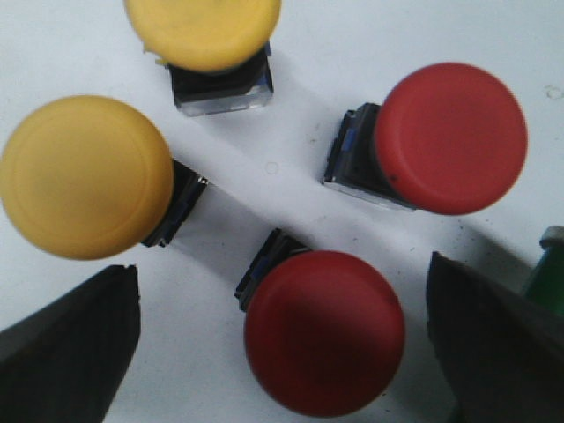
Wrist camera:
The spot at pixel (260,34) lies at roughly 4.2 inches from the camera.
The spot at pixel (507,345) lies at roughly 3.1 inches from the camera.
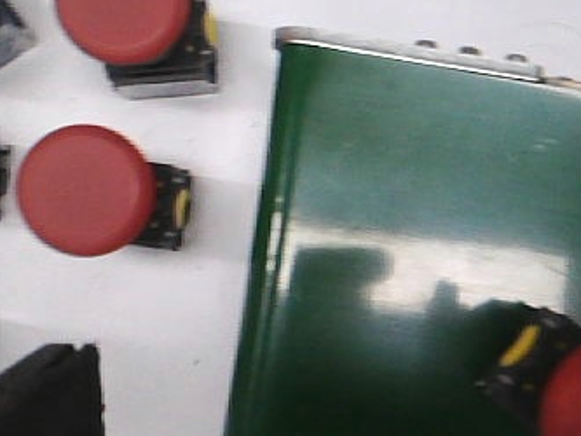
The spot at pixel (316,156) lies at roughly 9.9 inches from the camera.
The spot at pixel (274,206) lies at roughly 10.0 inches from the camera.
